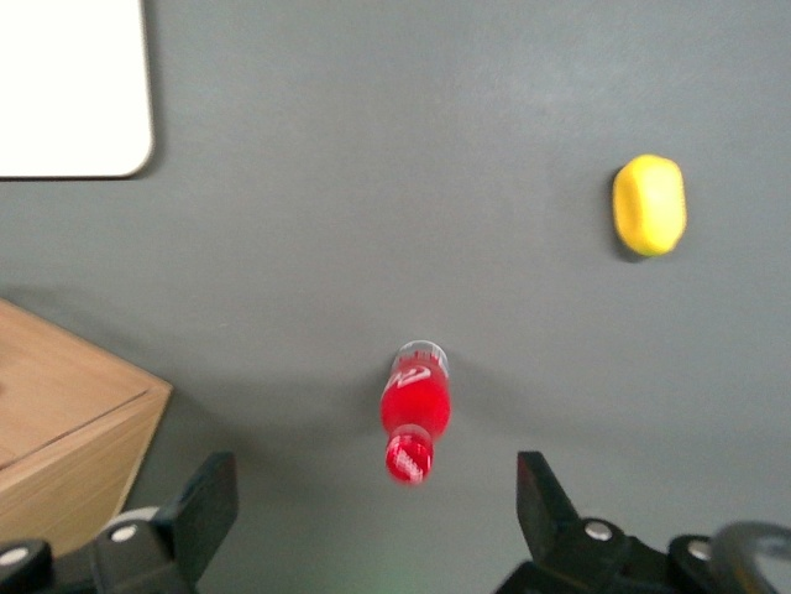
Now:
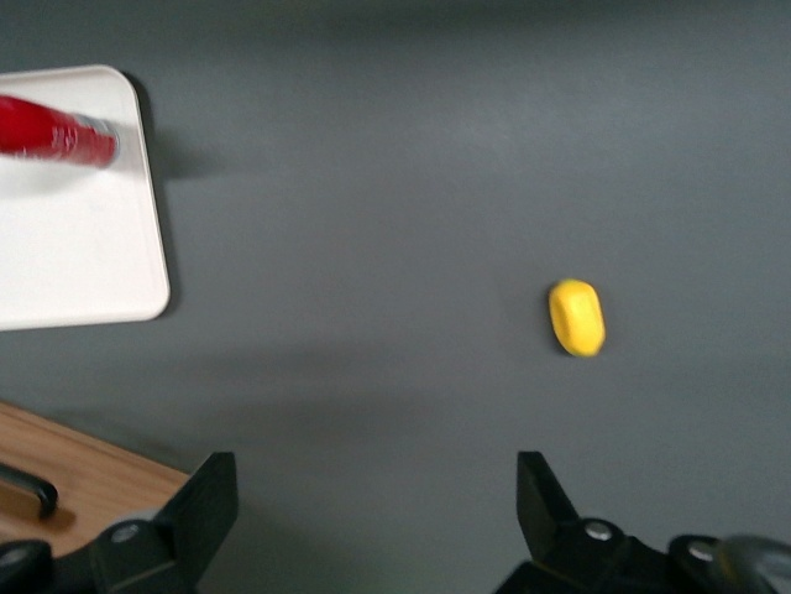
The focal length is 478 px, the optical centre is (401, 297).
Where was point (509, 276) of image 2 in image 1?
[568, 150]
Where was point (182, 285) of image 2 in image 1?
[167, 138]
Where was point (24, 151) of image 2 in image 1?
out of view
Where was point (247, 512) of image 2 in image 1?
[223, 430]
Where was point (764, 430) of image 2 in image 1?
out of view
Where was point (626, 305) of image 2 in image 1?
[712, 197]
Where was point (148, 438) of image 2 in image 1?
[113, 328]
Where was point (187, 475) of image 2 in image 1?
[154, 378]
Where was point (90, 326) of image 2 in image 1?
[55, 183]
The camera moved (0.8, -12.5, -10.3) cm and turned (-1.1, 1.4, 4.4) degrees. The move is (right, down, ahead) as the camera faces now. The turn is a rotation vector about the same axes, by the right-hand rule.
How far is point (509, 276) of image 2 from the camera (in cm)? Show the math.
Match in image 1: (568, 150)
Lens distortion: small
With the camera's turn undone = (568, 150) rotated by (1.1, -1.4, -4.4) degrees = (544, 129)
Parallax in y = 129 - 276 = -147 px
Pixels from centre = 129 - 297 = -168 px
Depth = (focal length * move down - pixels from centre * move ahead) / parallax = (478 * (-12.5) - (-168) * (-10.3)) / (-147) = (-5975 - 1730.4) / (-147) = -7705.4 / (-147) = 52.4 cm
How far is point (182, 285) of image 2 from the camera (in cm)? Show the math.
Match in image 1: (167, 138)
Lens distortion: small
With the camera's turn undone = (167, 138) rotated by (1.1, -1.4, -4.4) degrees = (139, 145)
Parallax in y = 145 - 285 = -140 px
Pixels from centre = 145 - 297 = -152 px
Depth = (focal length * move down - pixels from centre * move ahead) / parallax = (478 * (-12.5) - (-152) * (-10.3)) / (-140) = (-5975 - 1565.6) / (-140) = -7540.6 / (-140) = 53.9 cm
